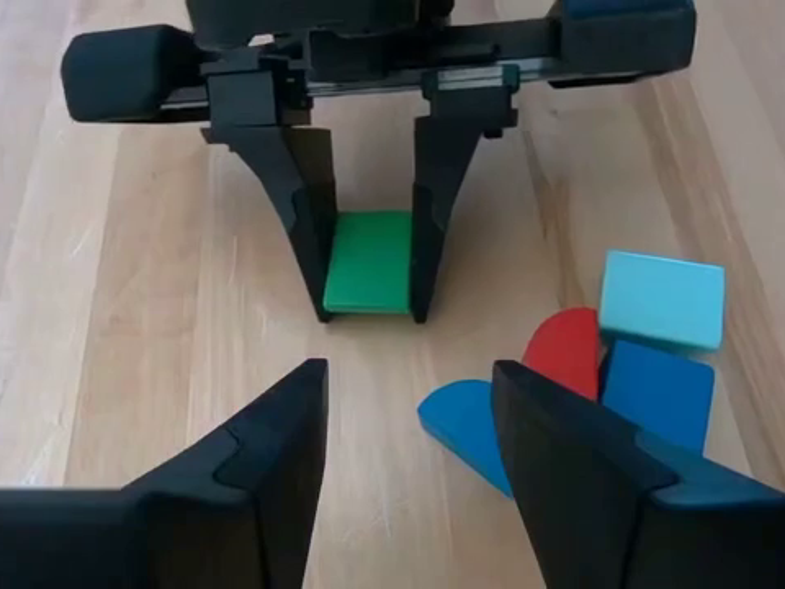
Which direction, right or left, gets the small blue wooden block @ <656, 383> over to the green block @ <368, 277>?
left
Moving the small blue wooden block @ <656, 383> toward the green block @ <368, 277>: up or down, as seen in the picture?
up
Horizontally, relative to the red block @ <561, 357>, is the green block @ <368, 277> left or right in the picture?
left
Would a 1.9 inches gap between the fingers be too small for the green block @ <368, 277>? (yes/no)
No
